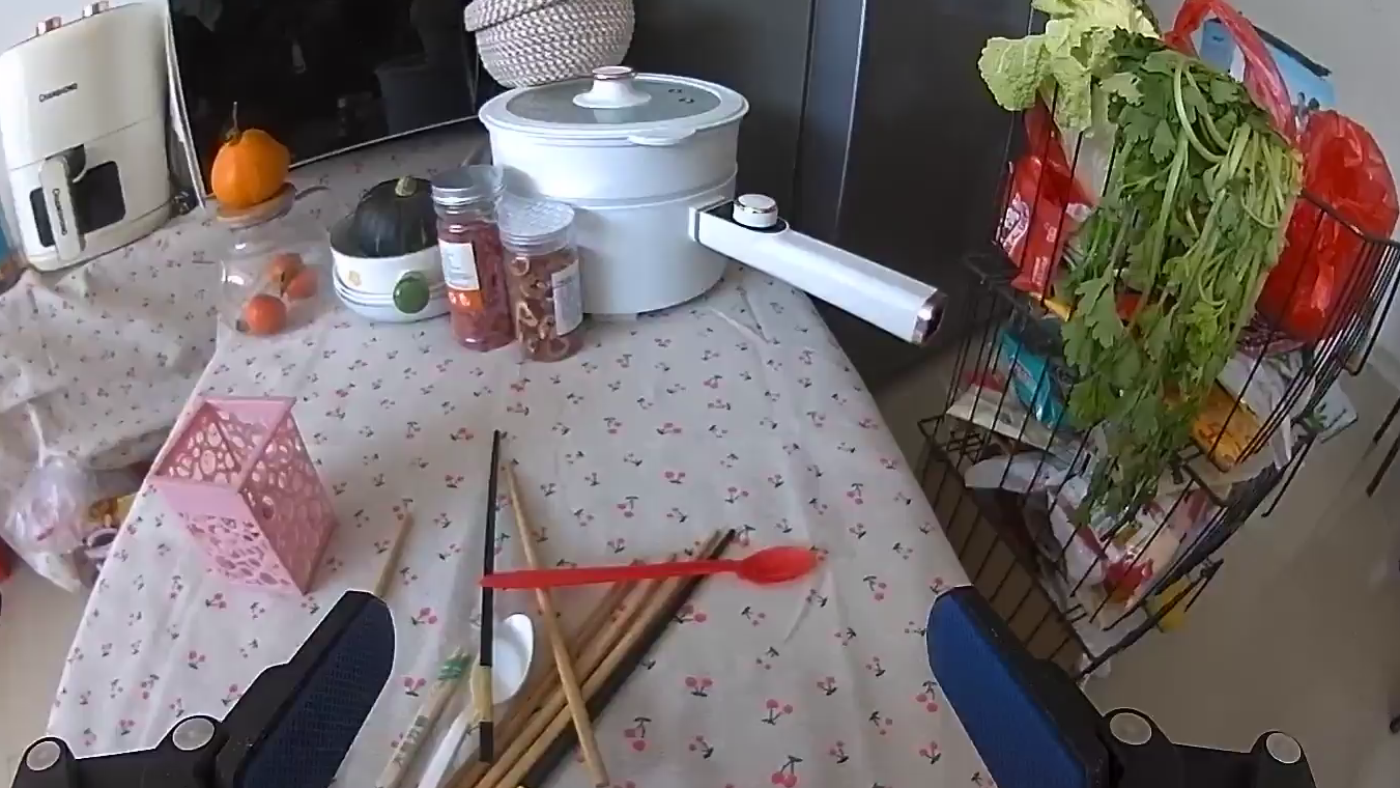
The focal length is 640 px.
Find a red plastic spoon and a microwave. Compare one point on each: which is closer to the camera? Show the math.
Red plastic spoon: pixel (777, 564), depth ≈ 36.1 cm
Microwave: pixel (335, 40), depth ≈ 53.1 cm
Compare the depths: 36.1 < 53.1
Closer to the camera: red plastic spoon
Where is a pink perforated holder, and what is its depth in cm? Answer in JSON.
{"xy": [259, 457], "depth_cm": 28.8}
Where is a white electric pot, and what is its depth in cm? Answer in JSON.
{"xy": [639, 152], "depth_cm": 44.7}
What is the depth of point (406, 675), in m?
0.302
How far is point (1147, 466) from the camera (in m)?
0.297
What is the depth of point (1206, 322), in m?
0.223
